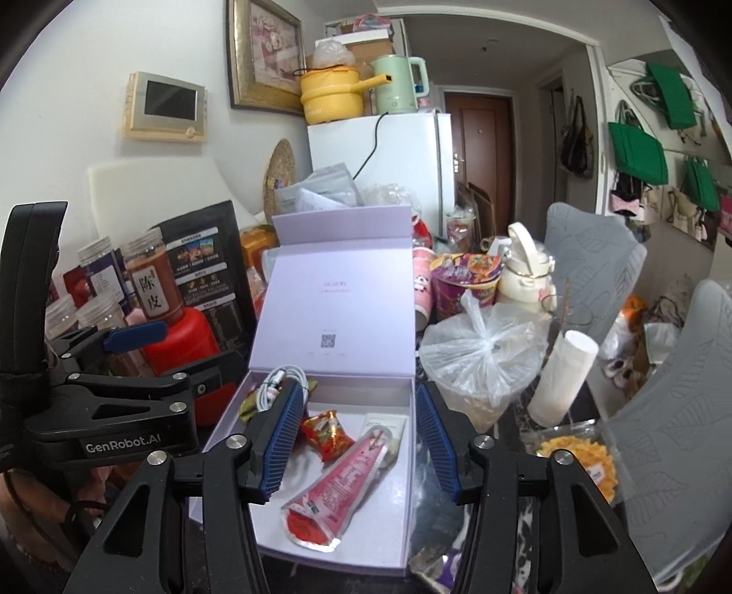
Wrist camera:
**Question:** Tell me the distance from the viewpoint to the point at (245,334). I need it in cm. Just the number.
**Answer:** 43.2

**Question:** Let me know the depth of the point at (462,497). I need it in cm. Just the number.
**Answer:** 6.5

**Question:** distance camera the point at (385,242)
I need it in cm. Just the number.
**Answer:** 43.7

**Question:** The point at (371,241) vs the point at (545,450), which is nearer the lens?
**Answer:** point at (545,450)

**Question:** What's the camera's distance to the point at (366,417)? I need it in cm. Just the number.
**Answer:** 34.6

